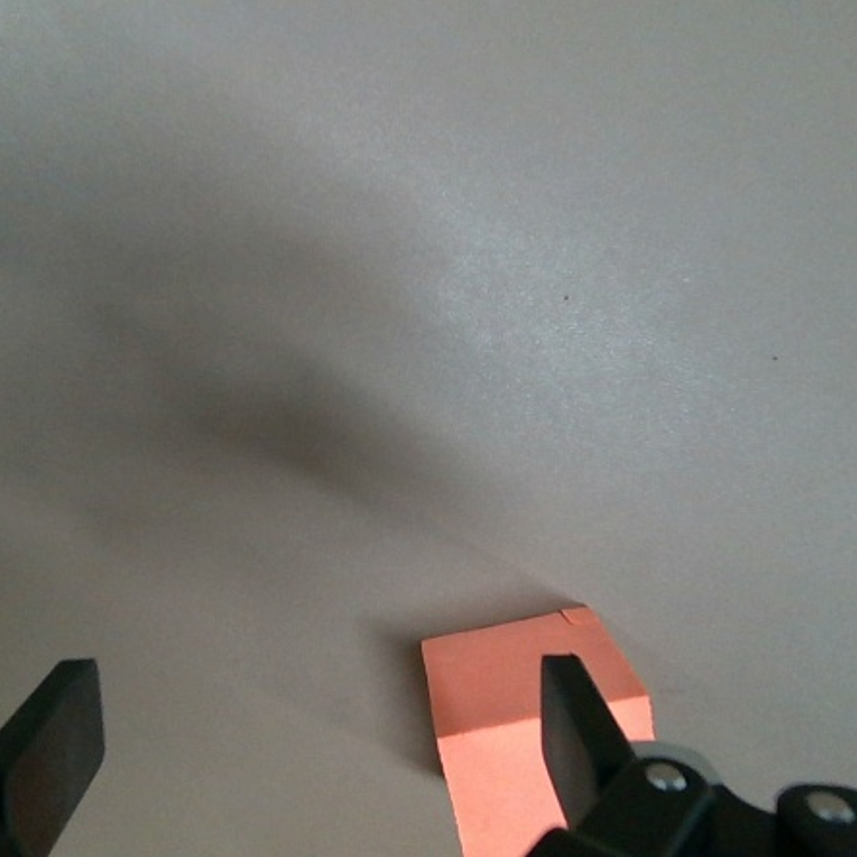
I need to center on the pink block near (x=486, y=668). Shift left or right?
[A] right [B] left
A
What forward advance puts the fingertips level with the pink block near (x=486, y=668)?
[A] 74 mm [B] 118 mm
A
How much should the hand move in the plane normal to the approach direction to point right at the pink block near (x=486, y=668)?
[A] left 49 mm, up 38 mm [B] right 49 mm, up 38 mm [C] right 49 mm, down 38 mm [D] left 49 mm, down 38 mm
C
